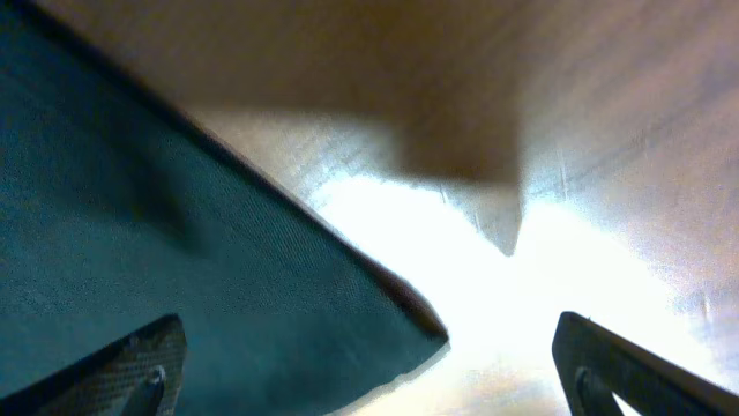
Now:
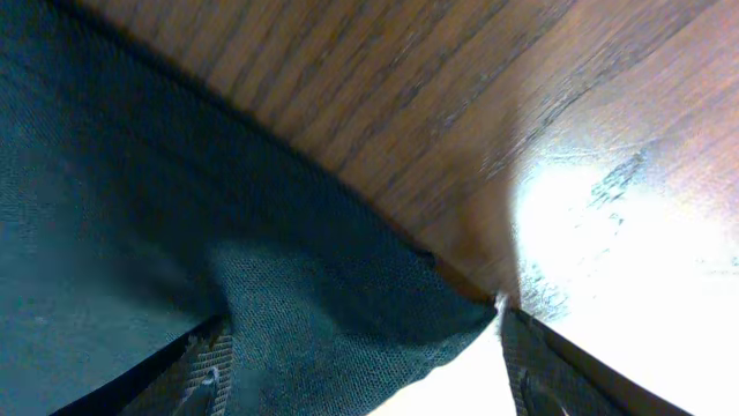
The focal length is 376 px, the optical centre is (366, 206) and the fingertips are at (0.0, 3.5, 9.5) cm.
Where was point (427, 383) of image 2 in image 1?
[400, 396]
